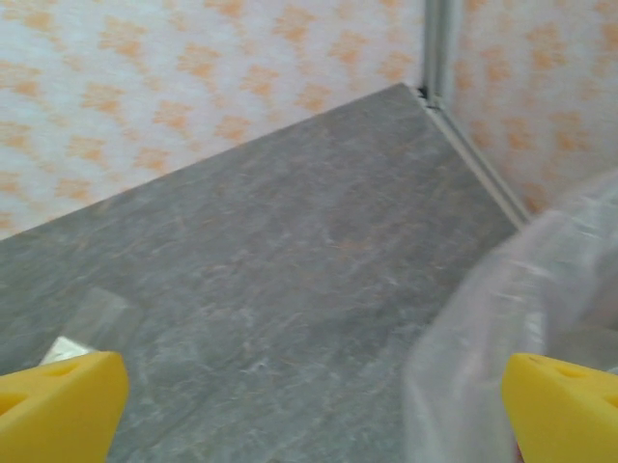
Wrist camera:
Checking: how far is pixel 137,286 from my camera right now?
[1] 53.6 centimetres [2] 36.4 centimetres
1
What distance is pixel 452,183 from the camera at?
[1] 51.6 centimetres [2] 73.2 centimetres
1
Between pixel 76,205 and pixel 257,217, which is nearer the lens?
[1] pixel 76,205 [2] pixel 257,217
2
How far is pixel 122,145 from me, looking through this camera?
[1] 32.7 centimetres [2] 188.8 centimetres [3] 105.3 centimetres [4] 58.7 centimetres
4
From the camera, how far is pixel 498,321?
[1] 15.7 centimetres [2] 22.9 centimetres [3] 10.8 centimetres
1
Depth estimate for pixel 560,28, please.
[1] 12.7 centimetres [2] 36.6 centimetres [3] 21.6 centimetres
2
